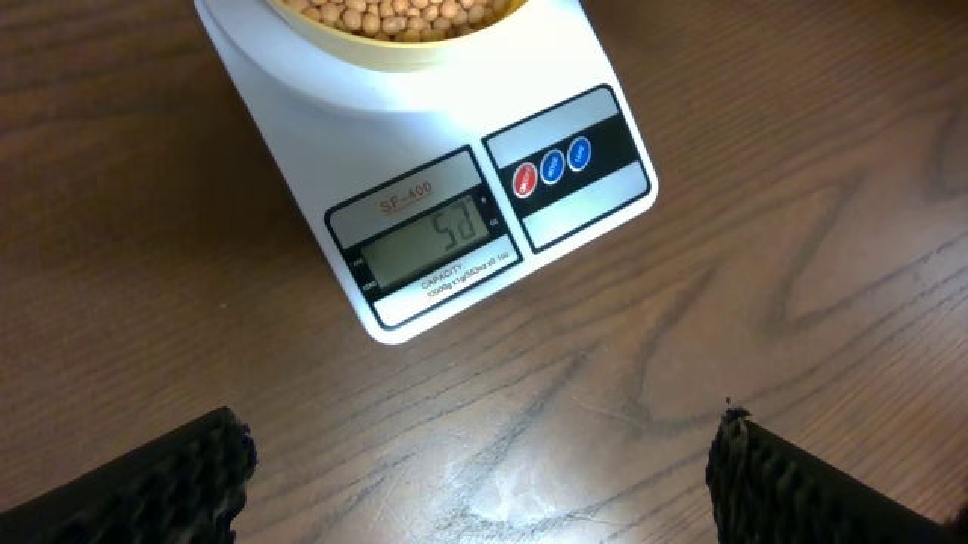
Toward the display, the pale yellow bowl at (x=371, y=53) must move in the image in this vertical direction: down.
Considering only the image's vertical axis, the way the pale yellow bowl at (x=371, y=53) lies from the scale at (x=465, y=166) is up.
